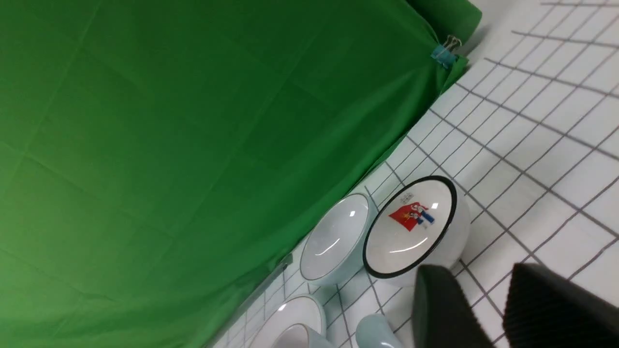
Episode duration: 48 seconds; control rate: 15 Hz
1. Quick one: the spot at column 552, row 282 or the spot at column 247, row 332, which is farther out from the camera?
the spot at column 247, row 332
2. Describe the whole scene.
A white surface marked with a dark grid runs diagonally across the view, with a green cloth hanging along its far side. Several pale, rounded dishes or containers sit on the surface near the cloth, one of them with a dark rim and a colourful picture inside. Dark gripper fingers show at the bottom edge.
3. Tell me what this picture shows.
It shows a tilted view of pale dishes on a white gridded surface beside a green cloth, with dark gripper fingers at the bottom.
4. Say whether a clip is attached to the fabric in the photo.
Yes, there is a clip.
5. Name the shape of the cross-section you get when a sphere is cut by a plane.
The cross-section is a circle.
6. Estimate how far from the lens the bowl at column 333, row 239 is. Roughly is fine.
60 cm
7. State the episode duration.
48 seconds
